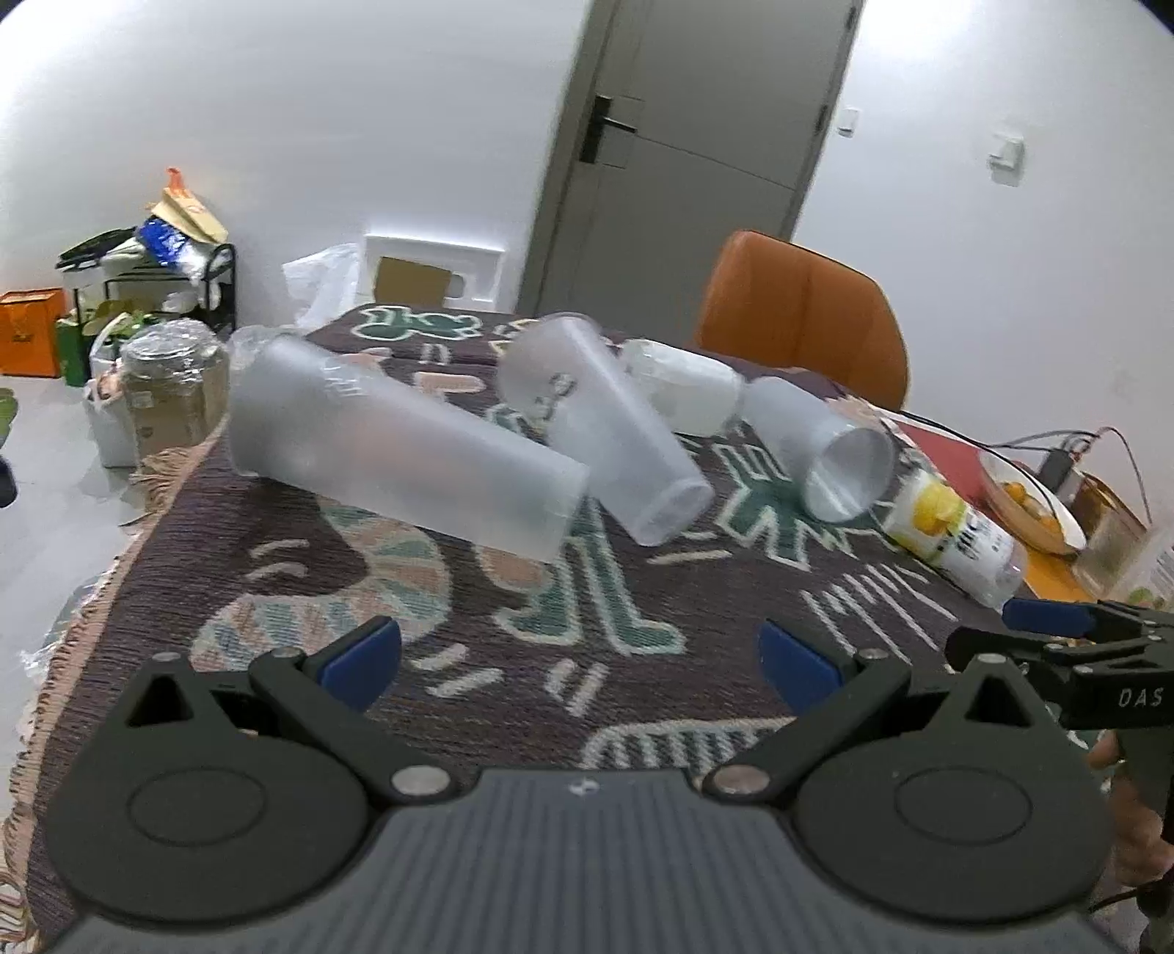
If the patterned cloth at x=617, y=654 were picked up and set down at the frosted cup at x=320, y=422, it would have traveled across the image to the left.
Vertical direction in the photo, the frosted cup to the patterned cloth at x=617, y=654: down.
